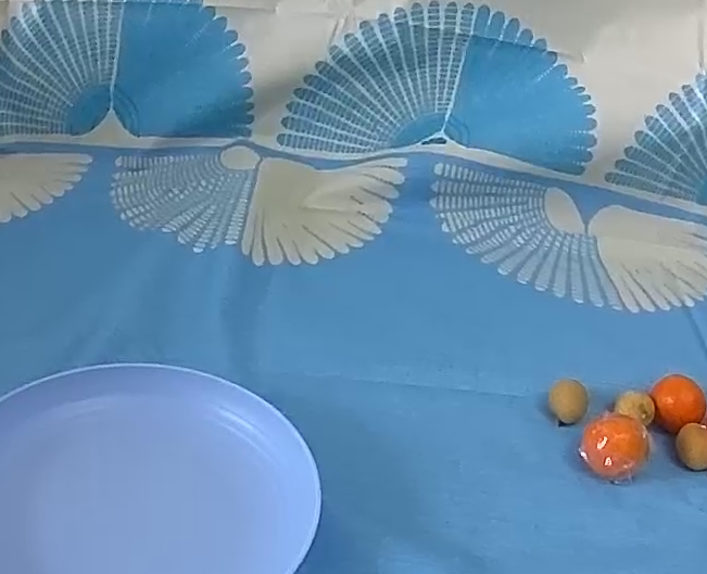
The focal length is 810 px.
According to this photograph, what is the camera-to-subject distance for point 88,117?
69.2cm

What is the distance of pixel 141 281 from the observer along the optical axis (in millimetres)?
544

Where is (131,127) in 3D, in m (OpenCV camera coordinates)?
(-0.192, -0.146, 0.697)

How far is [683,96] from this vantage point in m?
0.64

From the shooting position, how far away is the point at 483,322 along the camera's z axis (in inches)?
21.62

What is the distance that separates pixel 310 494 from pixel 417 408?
0.12 meters

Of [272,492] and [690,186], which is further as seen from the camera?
[690,186]

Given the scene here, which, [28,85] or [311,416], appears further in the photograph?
[28,85]

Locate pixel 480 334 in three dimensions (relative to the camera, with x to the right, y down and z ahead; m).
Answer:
(0.085, 0.030, 0.539)

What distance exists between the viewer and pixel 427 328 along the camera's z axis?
538 millimetres

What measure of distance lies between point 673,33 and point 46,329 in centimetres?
56.3

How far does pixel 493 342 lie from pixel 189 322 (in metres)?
0.20

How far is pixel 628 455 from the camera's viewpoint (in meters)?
0.42

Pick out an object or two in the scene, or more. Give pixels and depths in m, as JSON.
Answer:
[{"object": "plate", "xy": [122, 511], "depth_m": 0.376}, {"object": "cloth", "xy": [364, 343], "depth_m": 0.520}]

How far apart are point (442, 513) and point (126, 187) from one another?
0.41m

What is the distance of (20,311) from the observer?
51.2 cm

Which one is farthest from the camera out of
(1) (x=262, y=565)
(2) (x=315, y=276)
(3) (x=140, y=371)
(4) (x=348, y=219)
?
(4) (x=348, y=219)

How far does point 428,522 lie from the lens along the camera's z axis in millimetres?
395
